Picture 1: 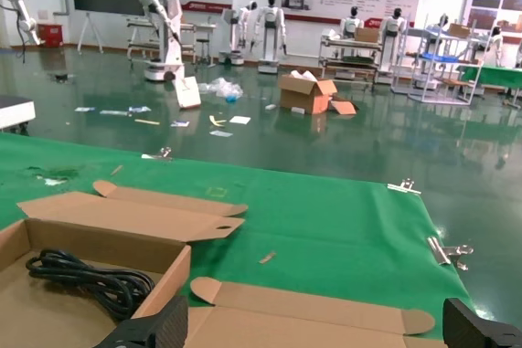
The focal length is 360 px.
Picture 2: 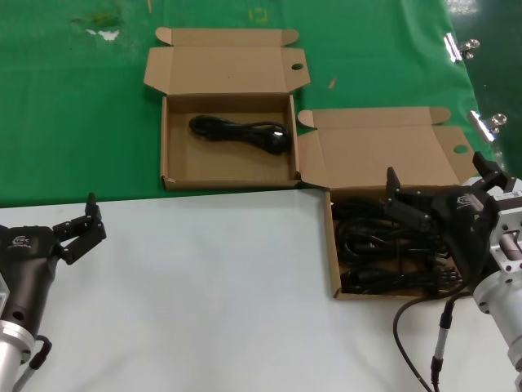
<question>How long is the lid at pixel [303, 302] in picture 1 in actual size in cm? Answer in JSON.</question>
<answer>{"answer_cm": 28.4}</answer>
